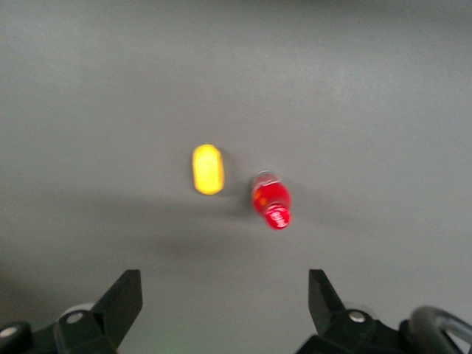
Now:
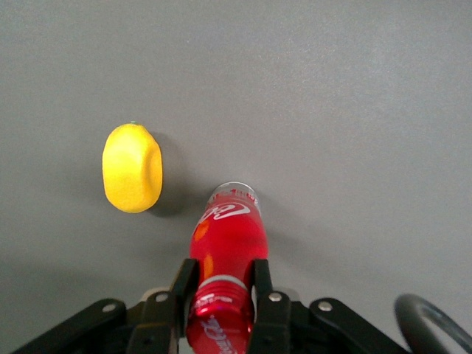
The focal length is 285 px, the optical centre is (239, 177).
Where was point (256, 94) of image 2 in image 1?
[272, 119]
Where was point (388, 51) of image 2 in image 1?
[343, 87]
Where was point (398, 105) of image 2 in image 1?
[353, 116]
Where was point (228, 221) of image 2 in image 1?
[271, 186]
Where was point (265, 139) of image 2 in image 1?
[279, 144]
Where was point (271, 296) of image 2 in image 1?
on the gripper
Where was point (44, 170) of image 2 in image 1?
[153, 176]
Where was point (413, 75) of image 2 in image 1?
[359, 99]
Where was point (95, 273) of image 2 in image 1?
[186, 235]
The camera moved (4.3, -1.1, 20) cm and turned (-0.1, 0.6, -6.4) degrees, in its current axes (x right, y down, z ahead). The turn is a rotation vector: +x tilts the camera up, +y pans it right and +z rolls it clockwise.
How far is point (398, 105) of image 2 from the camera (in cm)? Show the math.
Match in image 1: (353, 116)
Lens distortion: small
Without the rotation = (353, 116) rotated by (0.1, -0.6, 6.4) degrees = (356, 129)
Disparity in x = 356 - 398 = -42 px
Pixels from centre = 356 - 239 = 117 px
Depth = (focal length * move right - pixels from centre * move ahead) / disparity = (285 * 4.3 - 117 * 20) / (-42) = (1225.5 - 2340) / (-42) = -1114.5 / (-42) = 26.5 cm
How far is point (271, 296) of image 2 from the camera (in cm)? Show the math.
Match in image 1: it moves with the camera, so can't triangulate
Estimated depth ≈ 10.8 cm
